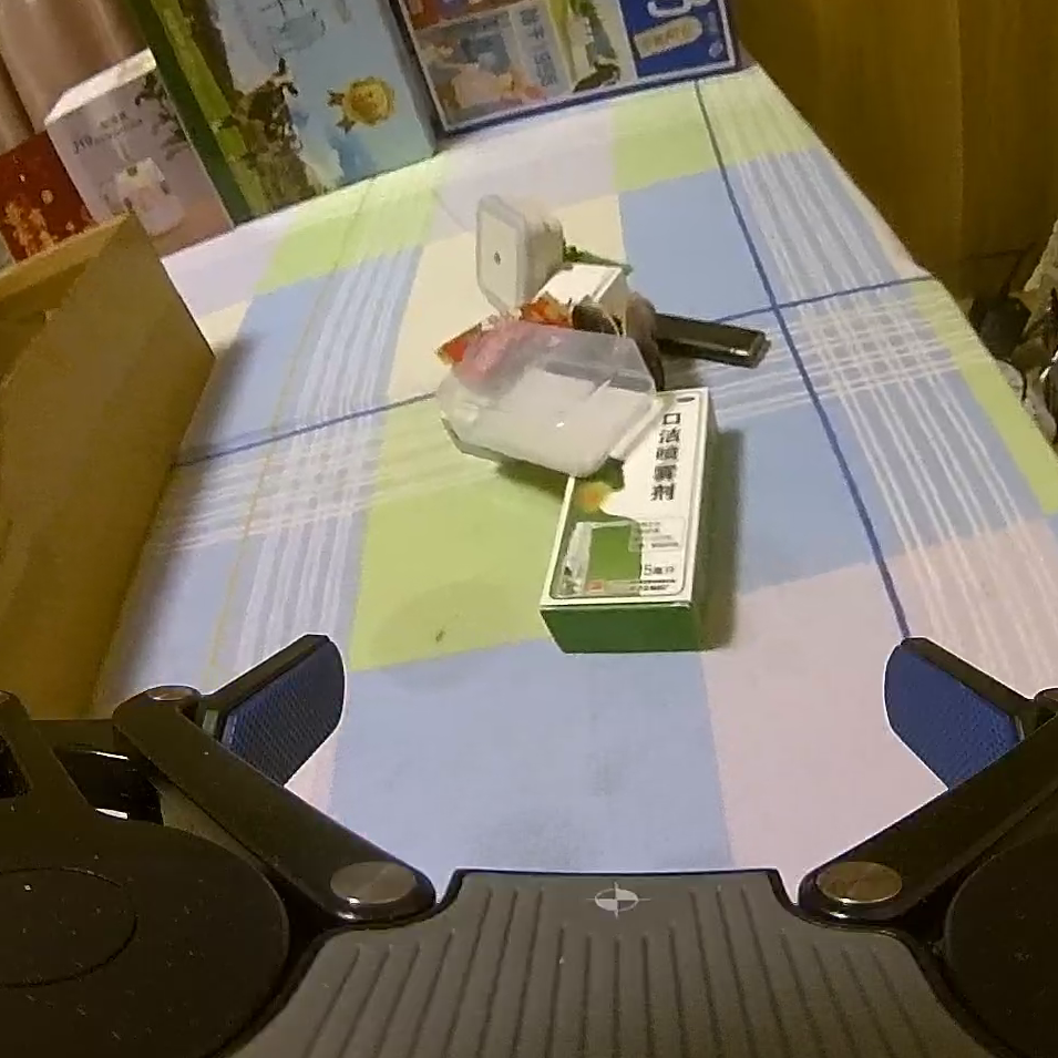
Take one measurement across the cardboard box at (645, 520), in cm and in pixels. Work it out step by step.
Real span ≈ 5.9 cm
Opposite edges: (559, 517), (704, 523)
Span in pixels = √((704 - 559)² + (523 - 517)²) = 145 px
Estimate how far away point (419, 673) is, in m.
0.329
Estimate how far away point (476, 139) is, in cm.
71.7
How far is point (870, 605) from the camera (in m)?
0.304
